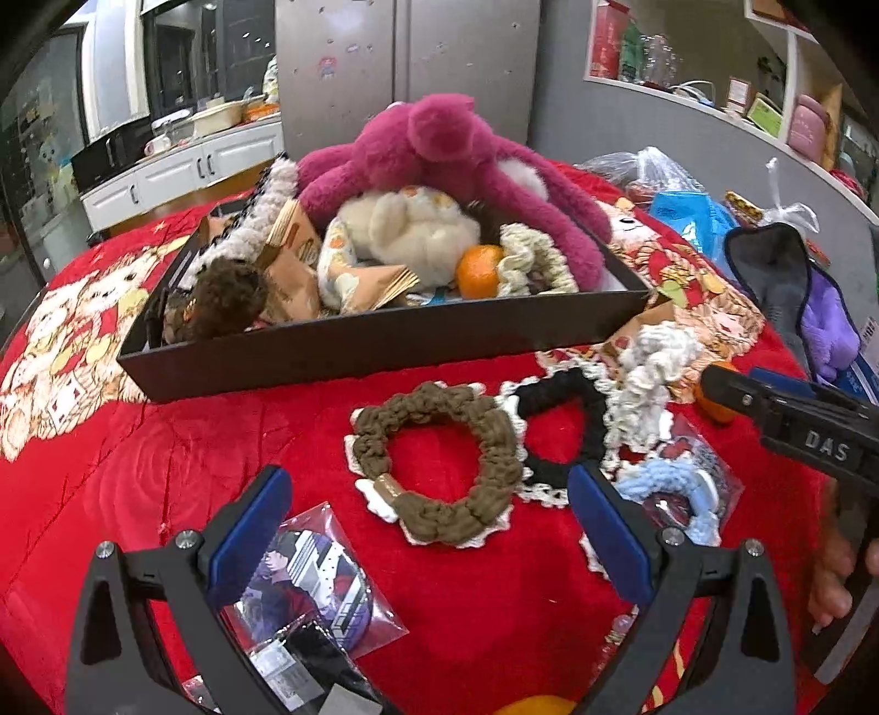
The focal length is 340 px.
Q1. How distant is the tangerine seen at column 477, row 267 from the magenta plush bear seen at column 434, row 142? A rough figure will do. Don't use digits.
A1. seven centimetres

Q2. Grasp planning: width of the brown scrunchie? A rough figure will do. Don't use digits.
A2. six centimetres

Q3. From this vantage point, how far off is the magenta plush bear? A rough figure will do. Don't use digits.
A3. thirteen centimetres

